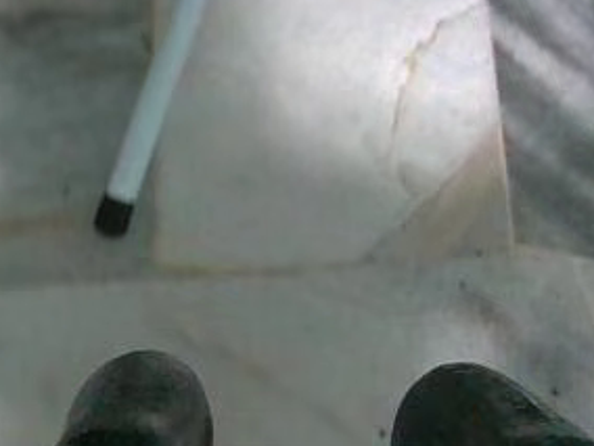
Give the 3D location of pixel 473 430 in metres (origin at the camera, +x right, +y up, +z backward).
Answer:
(0.017, -0.021, -0.083)

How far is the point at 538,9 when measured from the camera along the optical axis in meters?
0.79

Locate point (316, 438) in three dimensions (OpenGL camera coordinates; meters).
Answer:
(0.016, -0.168, -0.646)

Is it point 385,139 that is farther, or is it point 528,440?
point 385,139

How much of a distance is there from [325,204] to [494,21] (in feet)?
0.75

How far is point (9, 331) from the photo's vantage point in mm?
645

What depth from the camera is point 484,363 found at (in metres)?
0.68

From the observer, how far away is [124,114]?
0.71 metres

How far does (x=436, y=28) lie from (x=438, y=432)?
712 mm

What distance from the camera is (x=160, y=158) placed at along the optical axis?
0.70 meters

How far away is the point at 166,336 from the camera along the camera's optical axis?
0.66 metres

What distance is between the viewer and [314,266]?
0.69 metres

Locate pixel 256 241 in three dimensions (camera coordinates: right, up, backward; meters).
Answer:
(-0.033, -0.017, -0.689)

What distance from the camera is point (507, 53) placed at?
2.523 feet

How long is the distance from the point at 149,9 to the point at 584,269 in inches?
16.80

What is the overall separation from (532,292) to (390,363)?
135 millimetres

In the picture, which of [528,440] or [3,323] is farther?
[3,323]

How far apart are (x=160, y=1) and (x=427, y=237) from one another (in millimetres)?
305

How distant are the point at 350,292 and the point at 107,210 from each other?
20.3cm

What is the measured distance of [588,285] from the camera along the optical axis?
71.2 cm
